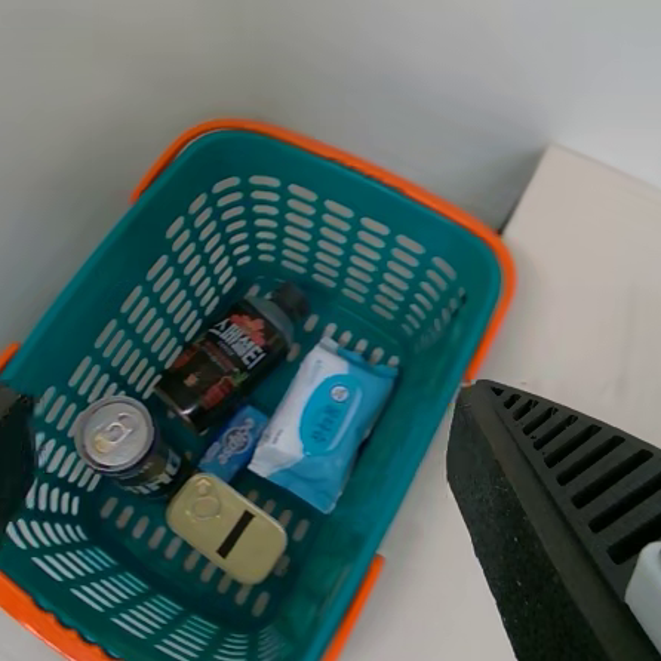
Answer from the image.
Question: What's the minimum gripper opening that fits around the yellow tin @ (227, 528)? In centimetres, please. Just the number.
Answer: 5.7

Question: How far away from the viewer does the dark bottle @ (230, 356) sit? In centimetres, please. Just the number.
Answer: 51.3

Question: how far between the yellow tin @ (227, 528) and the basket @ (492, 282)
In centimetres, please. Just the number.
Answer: 28.3

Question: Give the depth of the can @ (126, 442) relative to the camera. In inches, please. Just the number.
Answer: 15.8

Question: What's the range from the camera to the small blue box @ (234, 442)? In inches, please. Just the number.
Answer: 20.8

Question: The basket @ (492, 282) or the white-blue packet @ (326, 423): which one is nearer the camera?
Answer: basket

